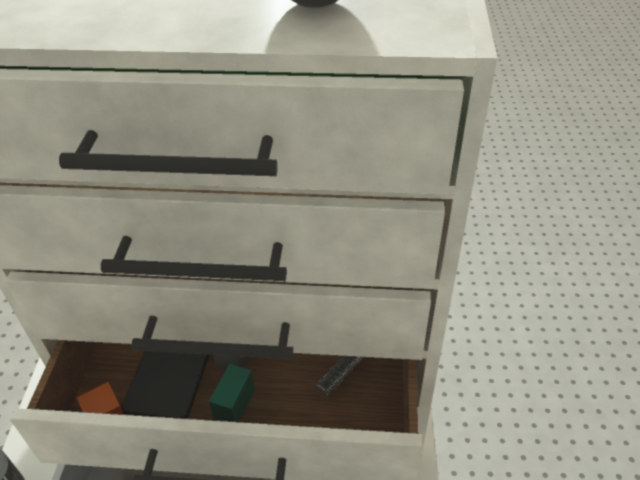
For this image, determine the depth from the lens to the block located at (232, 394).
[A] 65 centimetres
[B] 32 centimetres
A

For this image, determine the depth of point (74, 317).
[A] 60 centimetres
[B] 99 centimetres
A

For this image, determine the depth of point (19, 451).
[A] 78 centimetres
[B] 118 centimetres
A

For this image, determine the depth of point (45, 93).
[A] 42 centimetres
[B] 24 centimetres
A

